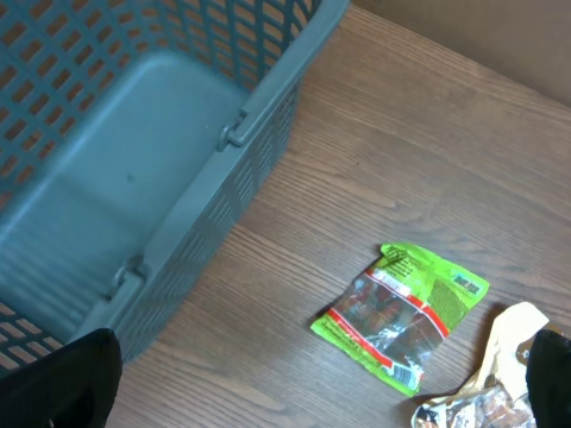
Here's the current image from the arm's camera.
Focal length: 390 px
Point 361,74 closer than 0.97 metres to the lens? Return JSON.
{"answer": true}
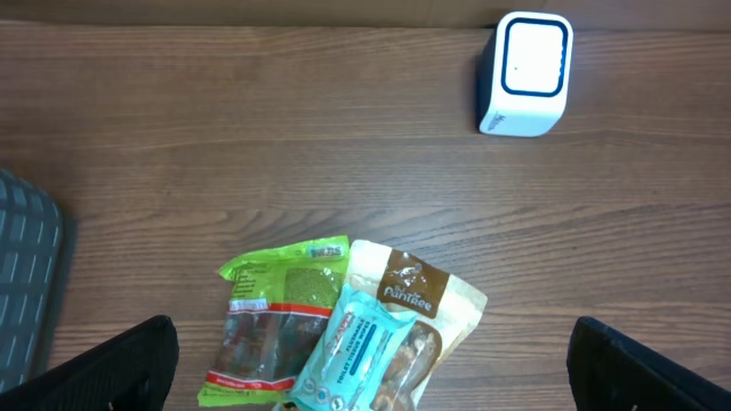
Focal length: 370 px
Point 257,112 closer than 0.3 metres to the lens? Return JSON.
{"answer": false}
